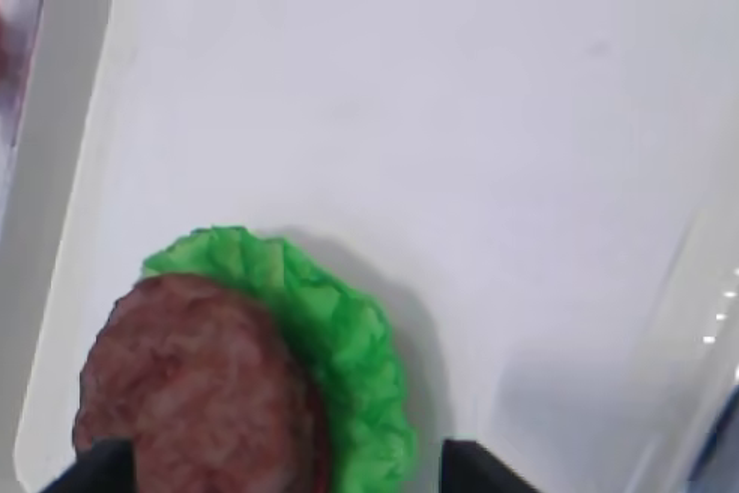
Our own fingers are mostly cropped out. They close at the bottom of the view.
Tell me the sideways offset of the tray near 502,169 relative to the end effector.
Right: 0.061 m.
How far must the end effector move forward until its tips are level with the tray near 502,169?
0.104 m.
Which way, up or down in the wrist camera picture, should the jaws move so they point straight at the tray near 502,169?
Up.
